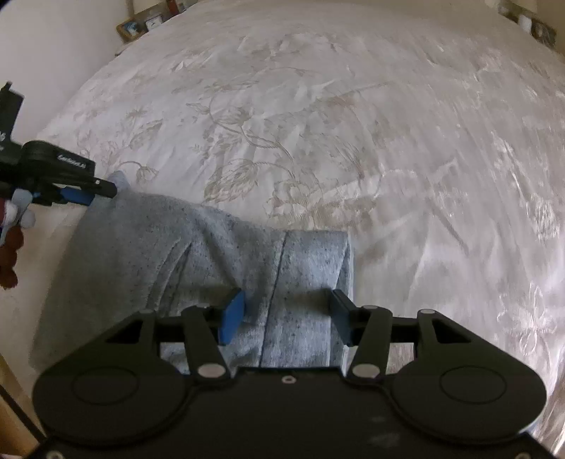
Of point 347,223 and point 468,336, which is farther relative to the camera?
point 347,223

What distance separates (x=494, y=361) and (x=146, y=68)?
89.3 centimetres

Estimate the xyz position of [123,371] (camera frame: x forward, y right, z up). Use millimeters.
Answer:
(51, -41, -33)

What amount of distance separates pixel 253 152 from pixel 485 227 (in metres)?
0.268

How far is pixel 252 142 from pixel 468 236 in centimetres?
26.3

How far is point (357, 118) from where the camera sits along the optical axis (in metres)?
0.307

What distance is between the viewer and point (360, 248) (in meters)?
0.218

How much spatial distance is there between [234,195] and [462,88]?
42.6cm

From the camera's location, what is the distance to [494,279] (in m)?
0.185

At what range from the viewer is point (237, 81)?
408mm

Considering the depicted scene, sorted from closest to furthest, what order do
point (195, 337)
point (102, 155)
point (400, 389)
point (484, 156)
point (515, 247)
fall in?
point (400, 389), point (195, 337), point (515, 247), point (484, 156), point (102, 155)

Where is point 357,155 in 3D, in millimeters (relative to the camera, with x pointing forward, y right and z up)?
(273, 77, 89)

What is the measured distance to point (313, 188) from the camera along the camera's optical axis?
0.256 m

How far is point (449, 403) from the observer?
4.1 cm

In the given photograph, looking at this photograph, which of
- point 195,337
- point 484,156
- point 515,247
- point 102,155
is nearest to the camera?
point 195,337

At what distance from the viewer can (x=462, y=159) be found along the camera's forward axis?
25.3 centimetres

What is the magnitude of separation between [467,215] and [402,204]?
2.81 inches

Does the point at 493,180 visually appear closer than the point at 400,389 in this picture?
No

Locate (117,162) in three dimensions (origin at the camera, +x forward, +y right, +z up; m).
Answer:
(0.343, -0.266, 0.118)

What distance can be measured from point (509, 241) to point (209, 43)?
2.691 feet

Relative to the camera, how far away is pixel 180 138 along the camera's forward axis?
1.114 feet

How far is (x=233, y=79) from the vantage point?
0.416 meters

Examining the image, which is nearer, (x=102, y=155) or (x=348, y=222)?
(x=348, y=222)
